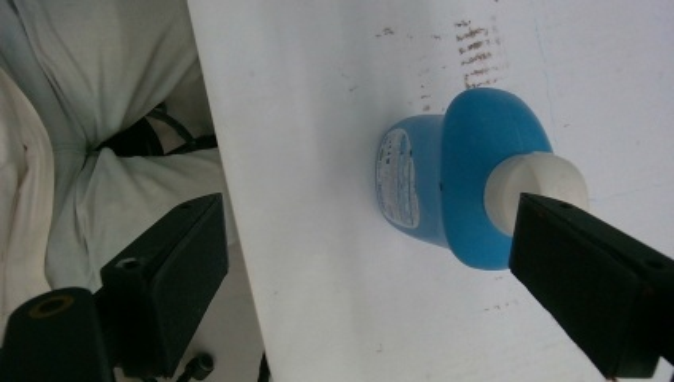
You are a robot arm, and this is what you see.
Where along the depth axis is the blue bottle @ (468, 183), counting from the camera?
0.141 m, roughly.
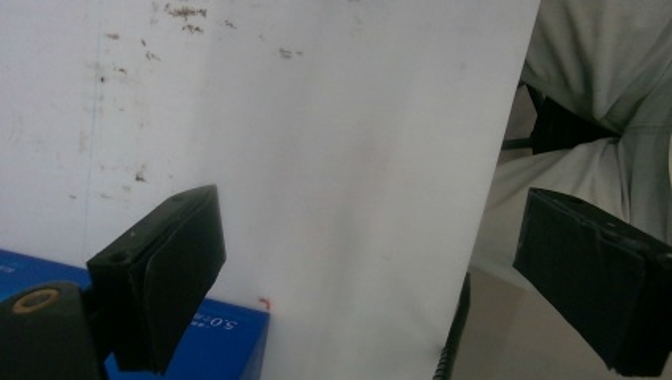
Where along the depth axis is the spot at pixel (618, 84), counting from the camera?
0.370 m, roughly.
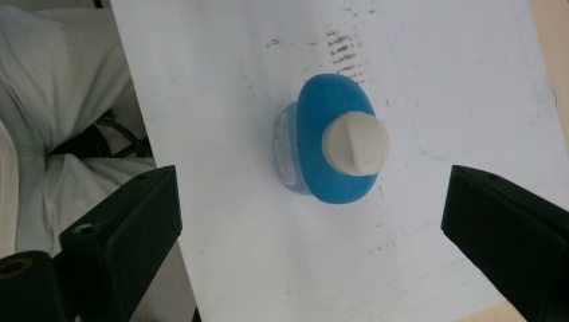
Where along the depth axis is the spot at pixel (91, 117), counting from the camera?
0.489 m, roughly.
